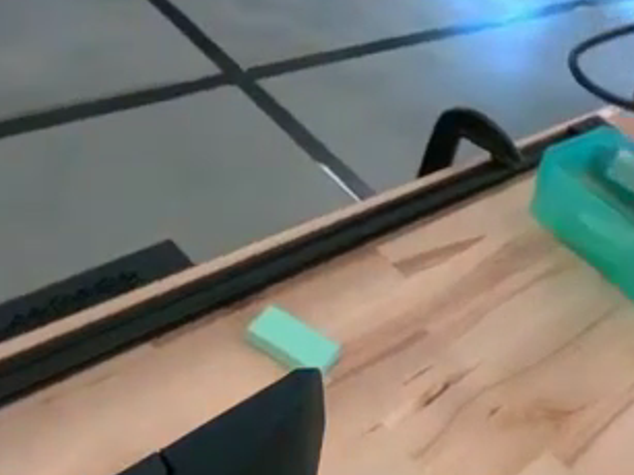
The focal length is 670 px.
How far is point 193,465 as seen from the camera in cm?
7.3

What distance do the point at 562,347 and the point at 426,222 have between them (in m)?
0.17

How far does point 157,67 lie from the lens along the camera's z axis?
2.33m

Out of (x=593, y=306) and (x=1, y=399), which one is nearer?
(x=1, y=399)

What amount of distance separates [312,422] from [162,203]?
180.8 centimetres

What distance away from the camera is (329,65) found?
252.9 cm

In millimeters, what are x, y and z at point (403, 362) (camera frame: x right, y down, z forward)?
(66, 94, 493)

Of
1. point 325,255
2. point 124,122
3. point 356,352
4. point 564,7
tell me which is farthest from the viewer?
point 564,7

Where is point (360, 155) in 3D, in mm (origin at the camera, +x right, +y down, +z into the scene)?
(146, -256, 2157)

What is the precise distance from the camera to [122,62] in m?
2.31

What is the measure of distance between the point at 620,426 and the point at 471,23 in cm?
280.8

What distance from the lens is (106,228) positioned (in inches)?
69.52

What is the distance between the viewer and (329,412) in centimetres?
45.3

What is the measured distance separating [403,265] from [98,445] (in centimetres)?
27.2

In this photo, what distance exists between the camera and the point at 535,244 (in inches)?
24.16

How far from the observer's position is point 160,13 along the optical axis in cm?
258.4

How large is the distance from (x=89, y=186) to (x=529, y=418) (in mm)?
1596

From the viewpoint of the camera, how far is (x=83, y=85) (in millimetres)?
2189

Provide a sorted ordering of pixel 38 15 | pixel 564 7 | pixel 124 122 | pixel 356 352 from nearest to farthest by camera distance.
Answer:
pixel 356 352 < pixel 124 122 < pixel 38 15 < pixel 564 7

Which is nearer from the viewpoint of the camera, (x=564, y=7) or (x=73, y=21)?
(x=73, y=21)

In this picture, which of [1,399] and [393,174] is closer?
[1,399]

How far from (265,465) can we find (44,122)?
2.11 meters

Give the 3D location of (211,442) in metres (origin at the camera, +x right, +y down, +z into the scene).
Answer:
(-0.012, 0.024, 0.079)
